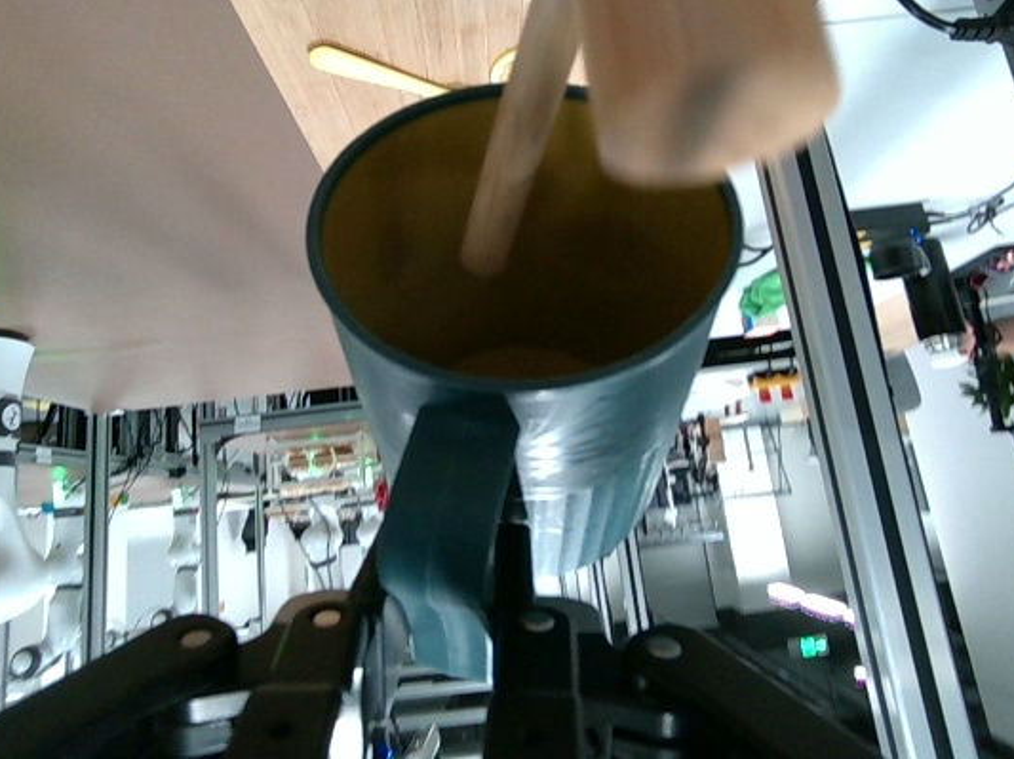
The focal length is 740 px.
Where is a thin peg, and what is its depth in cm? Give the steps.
Position in the image: (520, 113)
Edge pixels: (503, 96), (558, 112)
Size in the image = √((558 - 503)² + (112 - 96)²) = 57 px
Physical size ≈ 1.0 cm
Distance from the camera = focal length · physical size / size in the image = 740 · 1.0 / 57 = 13.0 cm
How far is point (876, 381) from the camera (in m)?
0.47
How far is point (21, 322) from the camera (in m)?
1.02
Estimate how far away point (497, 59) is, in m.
0.53
